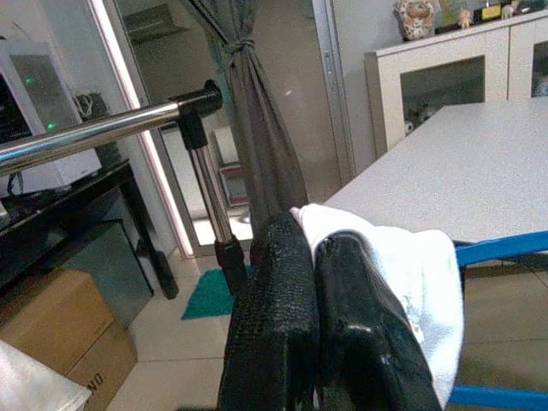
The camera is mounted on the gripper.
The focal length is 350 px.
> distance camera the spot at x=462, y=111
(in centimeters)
That's 84.9 centimeters.
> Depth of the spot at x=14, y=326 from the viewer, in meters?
That's 0.892 meters.
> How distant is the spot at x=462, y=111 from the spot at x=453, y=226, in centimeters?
Close to 58.9 centimeters.
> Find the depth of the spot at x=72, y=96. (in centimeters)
It's roughly 117.0 centimeters from the lens.
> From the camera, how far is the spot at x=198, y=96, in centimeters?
I'd say 38.0 centimeters.
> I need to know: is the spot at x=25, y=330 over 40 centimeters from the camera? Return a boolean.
true
